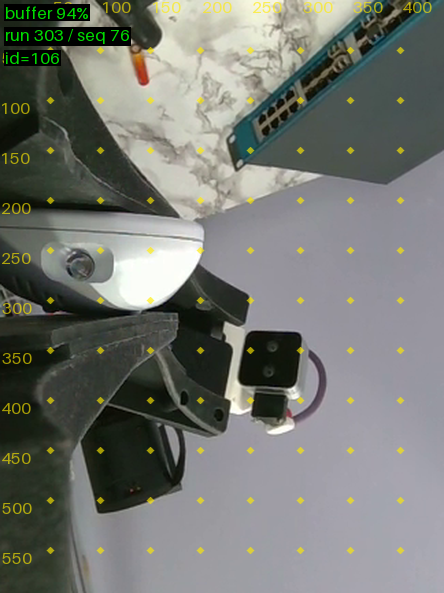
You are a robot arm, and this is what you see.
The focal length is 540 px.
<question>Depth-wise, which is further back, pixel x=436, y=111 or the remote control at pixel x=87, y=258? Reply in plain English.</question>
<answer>Looking at pixel x=436, y=111 and the remote control at pixel x=87, y=258, the one further back is pixel x=436, y=111.</answer>
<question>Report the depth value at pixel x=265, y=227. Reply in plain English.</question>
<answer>In camera coordinates, pixel x=265, y=227 has a depth of 33.3 inches.</answer>
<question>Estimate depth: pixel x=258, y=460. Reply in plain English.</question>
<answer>The estimated depth of pixel x=258, y=460 from the camera is 31.1 inches.</answer>
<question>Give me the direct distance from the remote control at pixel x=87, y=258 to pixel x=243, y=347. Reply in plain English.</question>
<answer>The remote control at pixel x=87, y=258 and pixel x=243, y=347 sit about 10.8 inches from each other.</answer>
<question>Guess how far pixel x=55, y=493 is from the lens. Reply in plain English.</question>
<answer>The range from the camera to pixel x=55, y=493 is 1.4 inches.</answer>
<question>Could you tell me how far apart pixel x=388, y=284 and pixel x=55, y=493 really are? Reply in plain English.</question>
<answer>The estimated distance from pixel x=55, y=493 to pixel x=388, y=284 is 31.4 inches.</answer>
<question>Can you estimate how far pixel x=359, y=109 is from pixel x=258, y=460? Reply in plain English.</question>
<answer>Between pixel x=258, y=460 and pixel x=359, y=109, the distance is 19.9 inches.</answer>
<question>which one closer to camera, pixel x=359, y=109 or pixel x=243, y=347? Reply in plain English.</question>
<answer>Between pixel x=359, y=109 and pixel x=243, y=347, the one more in the foreground is pixel x=243, y=347.</answer>
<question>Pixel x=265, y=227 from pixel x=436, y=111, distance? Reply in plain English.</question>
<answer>Pixel x=265, y=227 and pixel x=436, y=111 sit about 12.5 inches from each other.</answer>
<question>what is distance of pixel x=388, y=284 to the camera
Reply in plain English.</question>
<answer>The depth of pixel x=388, y=284 is 31.1 inches.</answer>
